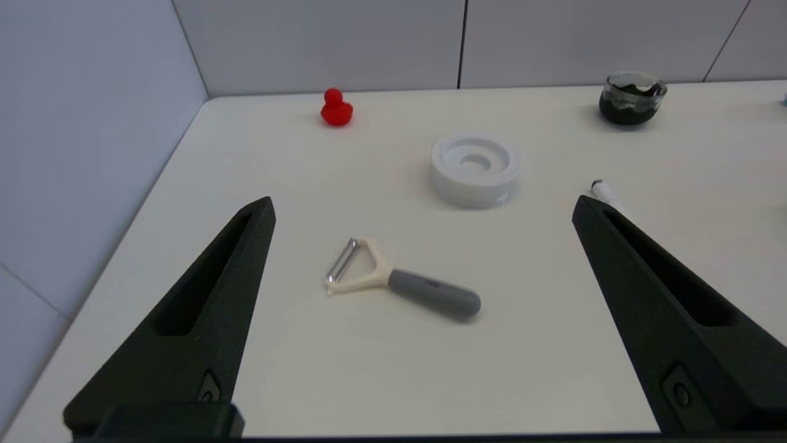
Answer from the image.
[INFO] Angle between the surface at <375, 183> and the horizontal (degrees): 0
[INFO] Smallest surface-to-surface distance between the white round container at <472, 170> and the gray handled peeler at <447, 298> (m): 0.112
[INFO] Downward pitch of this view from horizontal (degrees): 45
